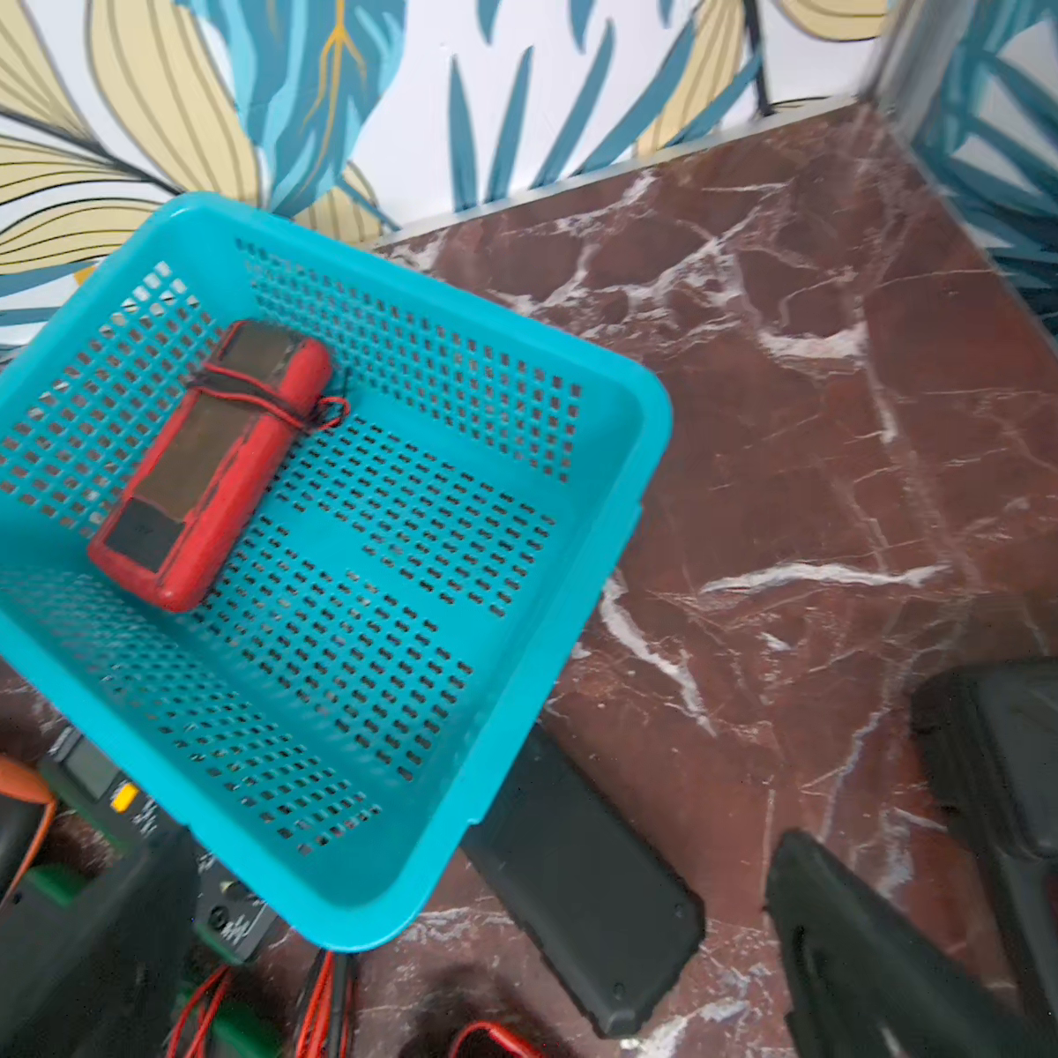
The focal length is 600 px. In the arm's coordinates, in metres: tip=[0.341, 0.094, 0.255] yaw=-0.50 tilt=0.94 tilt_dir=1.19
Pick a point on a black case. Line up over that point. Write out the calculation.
Black case: pixel (607, 909)
Where the gripper would land: (547, 850)
Error right in the picture: about 0.025 m
Error up in the picture: about -0.021 m
Picture right, in the arm's axes = (cos(yaw), sin(yaw)) = (cos(-0.50), sin(-0.50)) = (0.878, -0.479)
Picture up, in the arm's axes = (-sin(yaw), cos(yaw)) = (0.479, 0.878)
Move = error right * picture right + error up * picture up = 0.025 * (0.878, -0.479) + (-0.021) * (0.479, 0.878) = (0.012, -0.030) m
Target = tip + move = (0.341, 0.094) + (0.012, -0.030) = (0.353, 0.064) m
Distance to move = sqrt(0.012^2 + (-0.030)^2) = 0.032 m
Already lined up (within 0.02 m)? 0.032 >= 0.02, so no
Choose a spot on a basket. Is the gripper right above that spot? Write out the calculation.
Basket: pixel (319, 714)
Where the gripper would land: (547, 850)
Error right in the picture: about -0.132 m
Error up in the picture: about 0.065 m
Picture right, in the arm's axes = (cos(yaw), sin(yaw)) = (cos(-0.50), sin(-0.50)) = (0.878, -0.479)
Picture up, in the arm's axes = (-sin(yaw), cos(yaw)) = (0.479, 0.878)
Move = error right * picture right + error up * picture up = -0.132 * (0.878, -0.479) + 0.065 * (0.479, 0.878) = (-0.085, 0.120) m
Target = tip + move = (0.341, 0.094) + (-0.085, 0.120) = (0.256, 0.214) m
Distance to move = sqrt((-0.085)^2 + 0.120^2) = 0.147 m
Lined up (within 0.02 m)? 0.147 >= 0.02, so no
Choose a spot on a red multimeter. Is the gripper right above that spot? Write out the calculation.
Red multimeter: pixel (254, 398)
Where the gripper would land: (547, 850)
Error right in the picture: about -0.172 m
Error up in the picture: about 0.237 m
Picture right, in the arm's axes = (cos(yaw), sin(yaw)) = (cos(-0.50), sin(-0.50)) = (0.878, -0.479)
Picture up, in the arm's axes = (-sin(yaw), cos(yaw)) = (0.479, 0.878)
Move = error right * picture right + error up * picture up = -0.172 * (0.878, -0.479) + 0.237 * (0.479, 0.878) = (-0.037, 0.290) m
Target = tip + move = (0.341, 0.094) + (-0.037, 0.290) = (0.304, 0.384) m
Distance to move = sqrt((-0.037)^2 + 0.290^2) = 0.292 m
Lined up (within 0.02 m)? 0.292 >= 0.02, so no
